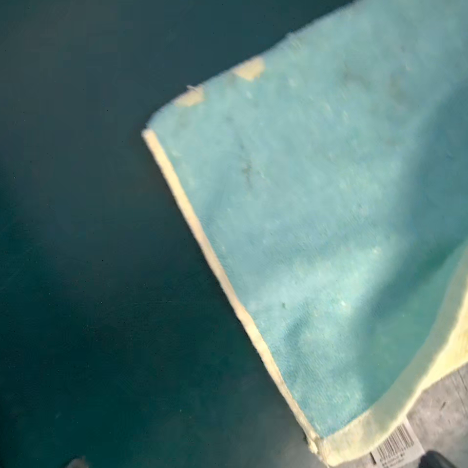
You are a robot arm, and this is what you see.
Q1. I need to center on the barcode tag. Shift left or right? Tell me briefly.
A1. The lateral correction needed for the barcode tag is to the right.

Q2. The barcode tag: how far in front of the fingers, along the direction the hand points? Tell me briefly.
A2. The gripper's remaining advance to be level with the barcode tag is 0.077 meters.

